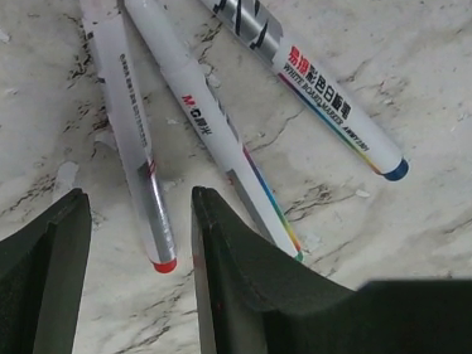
### How far forward must the end effector still travel before its fingertips come level with the blue cap at (401, 170)? [centimetres] Leave out the unit.
1.1

### In a straight line, how far is the red cap at (165, 267) from the fingertips? [centimetres] Leave out the unit.
3.9

### Relative to my gripper, is the blue cap at (401, 170) on the left or the right?
right

